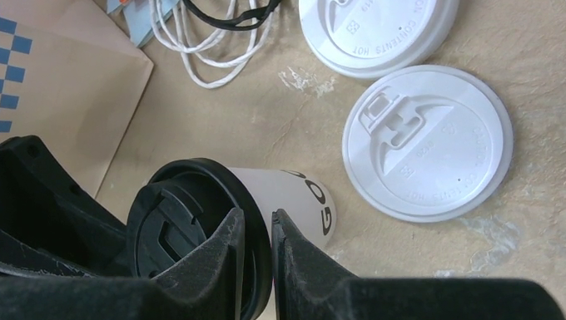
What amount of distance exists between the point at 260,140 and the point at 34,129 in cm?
19.5

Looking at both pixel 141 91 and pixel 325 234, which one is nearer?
pixel 325 234

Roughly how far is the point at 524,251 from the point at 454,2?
14.0cm

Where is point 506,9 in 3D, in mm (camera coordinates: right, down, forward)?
(118, -80, 202)

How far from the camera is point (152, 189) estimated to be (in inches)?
6.61

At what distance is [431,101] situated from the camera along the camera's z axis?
0.20 metres

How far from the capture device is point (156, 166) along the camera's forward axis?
1.131ft

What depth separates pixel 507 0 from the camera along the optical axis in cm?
20.1

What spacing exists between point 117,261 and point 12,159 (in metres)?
0.08

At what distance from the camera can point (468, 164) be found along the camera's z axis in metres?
0.19

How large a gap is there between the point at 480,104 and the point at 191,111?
0.730 ft

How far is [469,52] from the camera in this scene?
21.1 centimetres

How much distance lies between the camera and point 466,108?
0.19 metres

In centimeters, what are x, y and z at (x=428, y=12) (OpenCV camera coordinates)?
(7.5, -7.7, 19.5)

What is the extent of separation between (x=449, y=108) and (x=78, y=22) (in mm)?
315

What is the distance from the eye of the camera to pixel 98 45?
29.3cm

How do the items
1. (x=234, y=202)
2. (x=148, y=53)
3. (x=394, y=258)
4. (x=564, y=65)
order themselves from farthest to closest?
(x=148, y=53), (x=394, y=258), (x=564, y=65), (x=234, y=202)

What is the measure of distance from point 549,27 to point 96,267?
0.933 feet

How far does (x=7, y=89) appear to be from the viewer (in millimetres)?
263

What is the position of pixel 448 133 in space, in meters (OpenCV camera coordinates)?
(0.087, -0.014, 0.198)

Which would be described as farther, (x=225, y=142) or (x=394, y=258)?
(x=225, y=142)

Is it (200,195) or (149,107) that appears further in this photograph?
(149,107)

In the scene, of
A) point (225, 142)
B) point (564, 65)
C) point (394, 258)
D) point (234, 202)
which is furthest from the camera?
point (225, 142)
